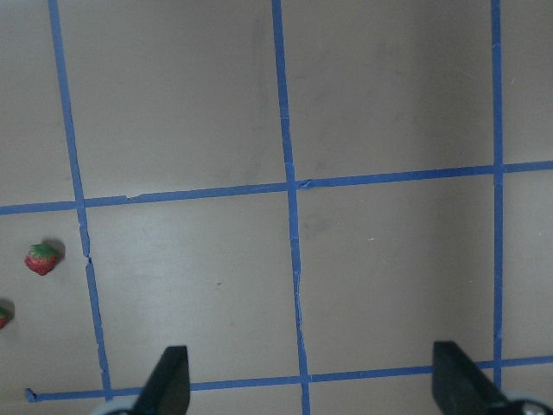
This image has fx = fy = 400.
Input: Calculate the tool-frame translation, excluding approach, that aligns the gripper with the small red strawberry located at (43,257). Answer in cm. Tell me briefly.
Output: Move 27.6 centimeters left and 2.6 centimeters down.
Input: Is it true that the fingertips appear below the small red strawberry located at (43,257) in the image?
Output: Yes.
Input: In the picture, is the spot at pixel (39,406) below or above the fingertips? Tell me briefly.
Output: The spot at pixel (39,406) appears below the fingertips in the picture.
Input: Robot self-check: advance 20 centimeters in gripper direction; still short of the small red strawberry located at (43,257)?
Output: Yes
